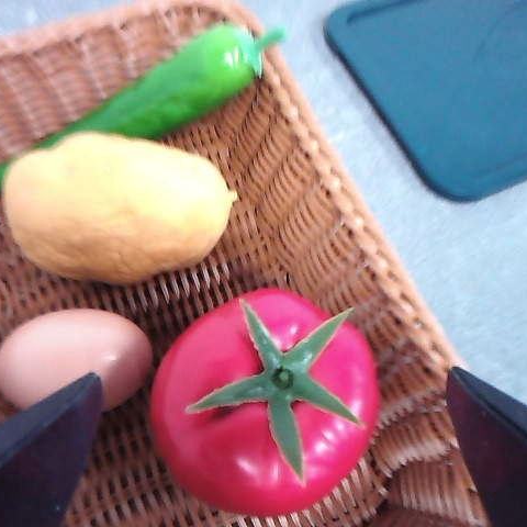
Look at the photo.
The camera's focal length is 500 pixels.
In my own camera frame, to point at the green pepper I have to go up.
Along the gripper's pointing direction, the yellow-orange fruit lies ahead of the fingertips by 0.09 metres.
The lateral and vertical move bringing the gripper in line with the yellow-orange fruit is 0.07 metres to the left and 0.02 metres up.
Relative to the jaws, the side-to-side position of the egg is 0.08 metres to the left.
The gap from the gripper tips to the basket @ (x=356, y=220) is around 0.10 metres.
